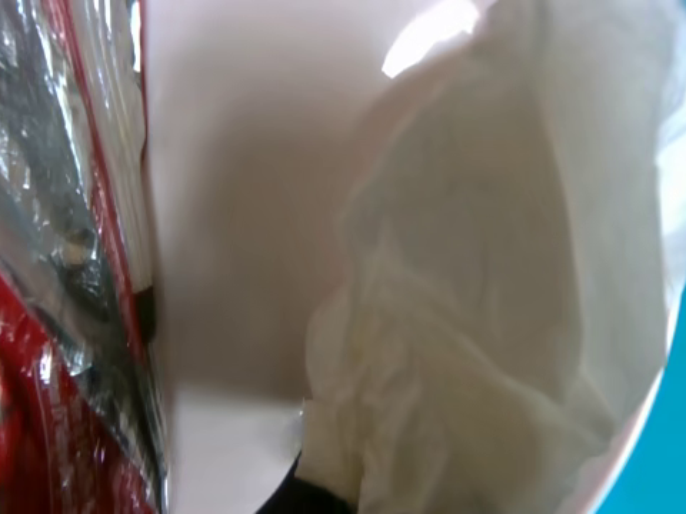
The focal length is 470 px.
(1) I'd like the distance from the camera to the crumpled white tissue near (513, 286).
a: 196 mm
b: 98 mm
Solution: b
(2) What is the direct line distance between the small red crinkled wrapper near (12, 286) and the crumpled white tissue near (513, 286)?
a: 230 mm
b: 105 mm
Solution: b
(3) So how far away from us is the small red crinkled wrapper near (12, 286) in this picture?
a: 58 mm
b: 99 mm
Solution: b
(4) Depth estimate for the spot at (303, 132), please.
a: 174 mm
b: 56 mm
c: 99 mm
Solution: c
